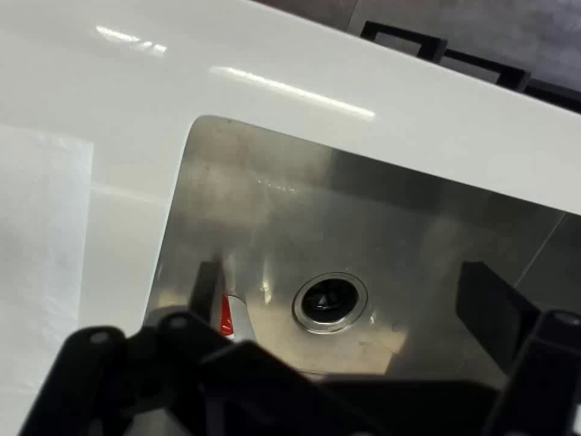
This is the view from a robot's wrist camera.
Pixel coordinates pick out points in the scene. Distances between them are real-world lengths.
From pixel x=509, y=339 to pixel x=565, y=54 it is 1.501 m.
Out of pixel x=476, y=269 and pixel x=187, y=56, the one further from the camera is pixel x=187, y=56.
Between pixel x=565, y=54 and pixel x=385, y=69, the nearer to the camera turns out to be pixel x=385, y=69.
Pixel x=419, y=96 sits 0.362 m from the camera.
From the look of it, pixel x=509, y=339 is 0.134 m from the camera.
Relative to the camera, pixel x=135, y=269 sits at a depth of 0.394 m.
